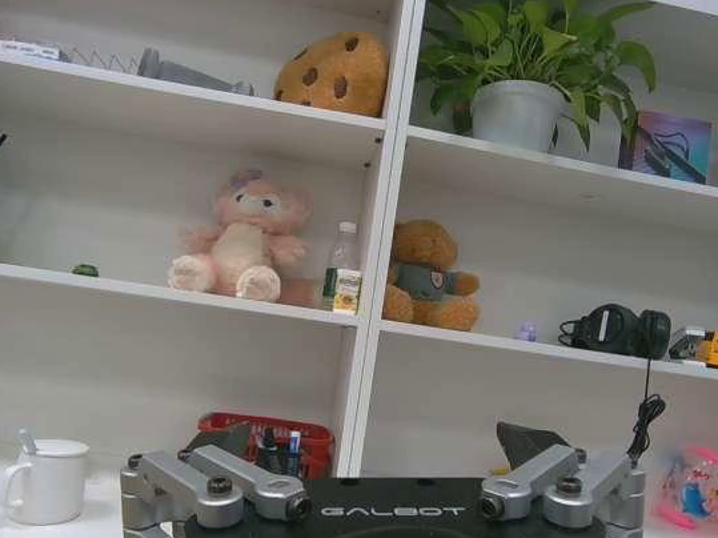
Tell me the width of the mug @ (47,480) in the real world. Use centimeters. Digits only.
10.0
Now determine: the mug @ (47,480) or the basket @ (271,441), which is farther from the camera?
basket
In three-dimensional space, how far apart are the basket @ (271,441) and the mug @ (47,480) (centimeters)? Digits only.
31.7
